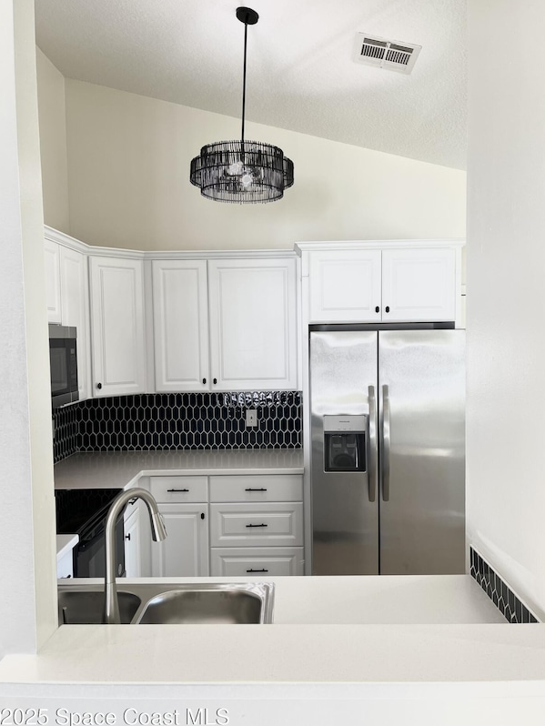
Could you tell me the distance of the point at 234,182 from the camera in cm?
260

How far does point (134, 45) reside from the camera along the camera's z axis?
10.2 ft

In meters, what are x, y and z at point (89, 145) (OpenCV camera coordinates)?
(-1.27, -1.52, 3.89)

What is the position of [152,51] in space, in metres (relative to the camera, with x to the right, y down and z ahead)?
(-0.67, -1.75, 3.13)

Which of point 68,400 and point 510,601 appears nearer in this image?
point 510,601

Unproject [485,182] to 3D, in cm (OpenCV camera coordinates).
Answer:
(46, -39, 120)

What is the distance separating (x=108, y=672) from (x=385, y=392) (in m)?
2.45

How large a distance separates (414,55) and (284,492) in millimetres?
2371

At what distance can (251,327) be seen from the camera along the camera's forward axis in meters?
3.61

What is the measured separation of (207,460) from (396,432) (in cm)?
121

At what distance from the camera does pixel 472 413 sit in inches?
51.1

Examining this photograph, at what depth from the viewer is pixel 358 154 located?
381 cm

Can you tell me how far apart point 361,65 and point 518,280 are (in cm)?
207

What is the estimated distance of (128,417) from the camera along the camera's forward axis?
390 cm

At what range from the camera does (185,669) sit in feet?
2.80

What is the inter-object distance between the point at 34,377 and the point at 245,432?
3.02m

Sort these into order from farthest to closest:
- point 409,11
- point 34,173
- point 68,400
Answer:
point 68,400
point 409,11
point 34,173

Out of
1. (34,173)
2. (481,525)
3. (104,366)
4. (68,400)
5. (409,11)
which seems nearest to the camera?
(34,173)

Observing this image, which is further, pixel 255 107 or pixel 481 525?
pixel 255 107

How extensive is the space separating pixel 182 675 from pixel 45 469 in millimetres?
412

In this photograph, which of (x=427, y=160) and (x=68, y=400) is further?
(x=427, y=160)

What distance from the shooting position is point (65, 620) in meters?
1.44

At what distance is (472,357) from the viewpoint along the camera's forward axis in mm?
1293
